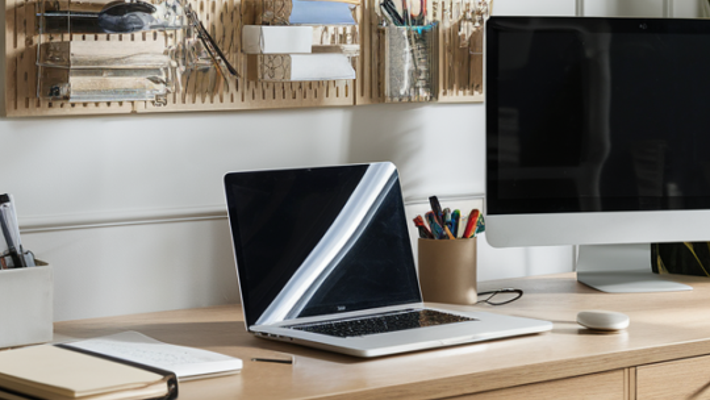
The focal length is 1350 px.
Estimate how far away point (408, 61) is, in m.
2.75
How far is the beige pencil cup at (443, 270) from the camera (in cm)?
254.3
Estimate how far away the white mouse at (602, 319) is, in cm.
227.0
